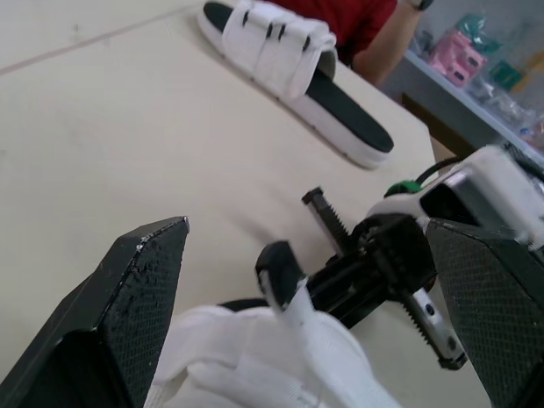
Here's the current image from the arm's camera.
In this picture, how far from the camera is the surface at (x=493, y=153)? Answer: Roughly 5.8 in
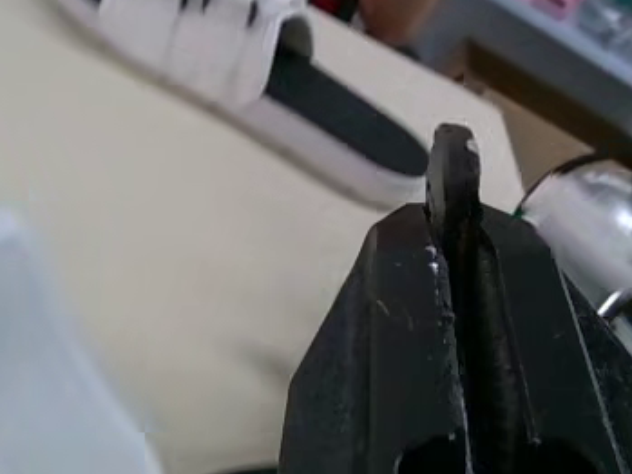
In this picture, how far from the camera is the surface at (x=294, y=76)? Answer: Roughly 17.6 in
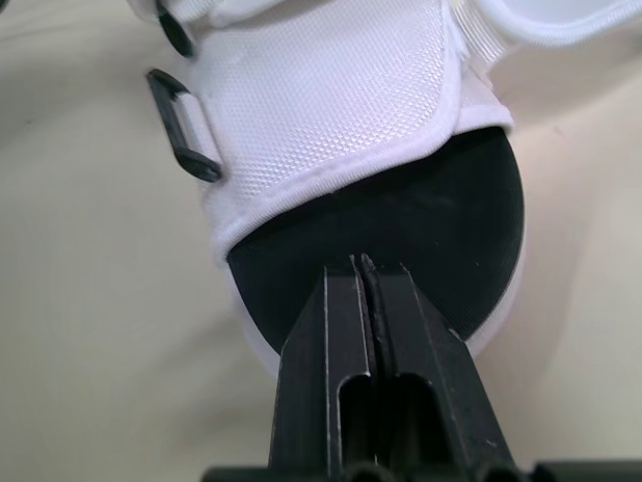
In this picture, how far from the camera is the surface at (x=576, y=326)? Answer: Roughly 4.2 in
